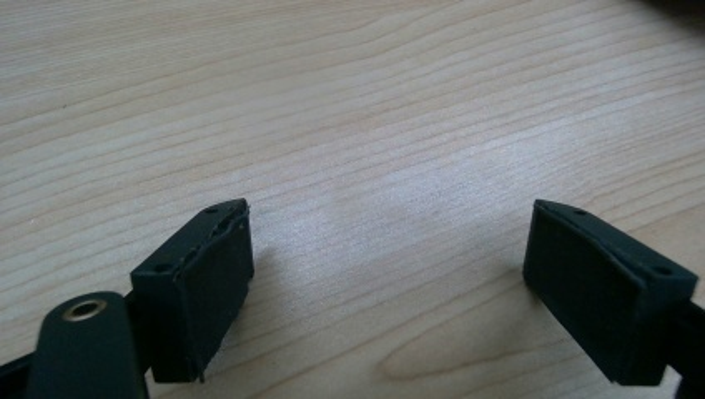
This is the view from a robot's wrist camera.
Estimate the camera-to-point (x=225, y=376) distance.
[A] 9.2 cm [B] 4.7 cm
A
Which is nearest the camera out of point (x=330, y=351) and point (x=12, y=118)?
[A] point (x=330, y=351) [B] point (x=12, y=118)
A
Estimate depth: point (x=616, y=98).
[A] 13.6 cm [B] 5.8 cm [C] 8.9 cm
A
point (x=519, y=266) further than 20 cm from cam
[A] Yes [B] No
B
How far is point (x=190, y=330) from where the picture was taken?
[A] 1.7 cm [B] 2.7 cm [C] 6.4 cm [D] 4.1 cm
C
